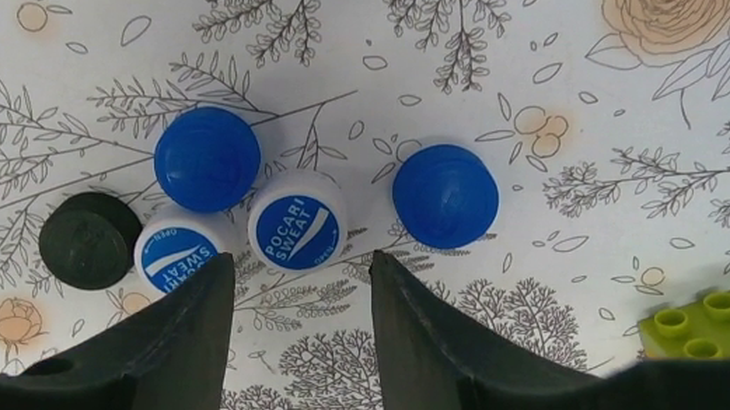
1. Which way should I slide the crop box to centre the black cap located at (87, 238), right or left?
left
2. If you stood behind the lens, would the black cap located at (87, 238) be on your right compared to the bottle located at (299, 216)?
no
